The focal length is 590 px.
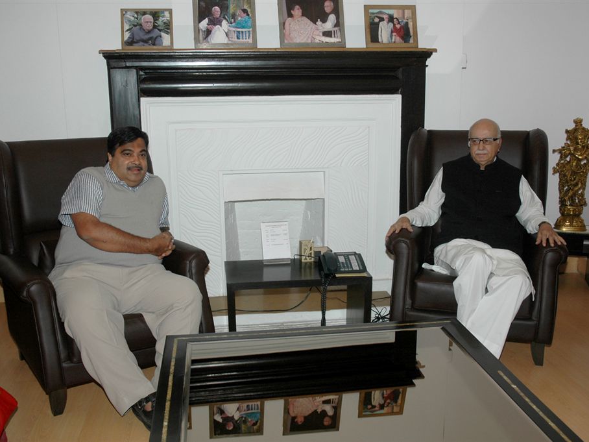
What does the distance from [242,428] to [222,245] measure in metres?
1.98

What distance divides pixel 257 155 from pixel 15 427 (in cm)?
195

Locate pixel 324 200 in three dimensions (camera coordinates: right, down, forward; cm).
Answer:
(19, -13, 375)

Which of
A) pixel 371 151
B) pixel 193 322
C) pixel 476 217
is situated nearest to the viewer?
pixel 193 322

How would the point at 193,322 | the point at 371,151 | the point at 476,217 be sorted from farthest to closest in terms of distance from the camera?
the point at 371,151
the point at 476,217
the point at 193,322

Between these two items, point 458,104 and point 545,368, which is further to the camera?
point 458,104

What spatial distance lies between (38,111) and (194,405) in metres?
2.40

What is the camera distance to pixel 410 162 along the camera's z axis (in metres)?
3.36

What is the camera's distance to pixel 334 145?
3.65 meters

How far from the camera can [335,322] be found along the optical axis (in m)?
3.53

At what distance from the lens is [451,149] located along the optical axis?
11.0 feet

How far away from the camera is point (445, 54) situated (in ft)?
12.3

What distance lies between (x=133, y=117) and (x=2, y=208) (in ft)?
3.05

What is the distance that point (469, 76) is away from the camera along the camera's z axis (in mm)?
3854

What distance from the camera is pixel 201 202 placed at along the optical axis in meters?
3.60

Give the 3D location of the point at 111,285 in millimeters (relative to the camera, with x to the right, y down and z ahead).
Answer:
(-802, 284, 2582)

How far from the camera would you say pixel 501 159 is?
3.19 metres

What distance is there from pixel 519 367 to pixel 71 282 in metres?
2.13

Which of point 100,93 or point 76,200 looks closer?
point 76,200

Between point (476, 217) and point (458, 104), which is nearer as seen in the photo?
point (476, 217)

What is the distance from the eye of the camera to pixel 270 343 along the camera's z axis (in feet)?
7.14

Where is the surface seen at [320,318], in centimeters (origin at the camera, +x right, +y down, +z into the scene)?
(16, 60, 363)

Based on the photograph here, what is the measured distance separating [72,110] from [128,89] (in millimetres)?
431
